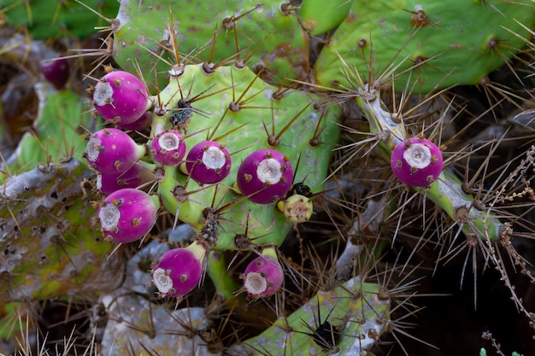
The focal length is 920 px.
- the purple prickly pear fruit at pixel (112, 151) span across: 39 millimeters
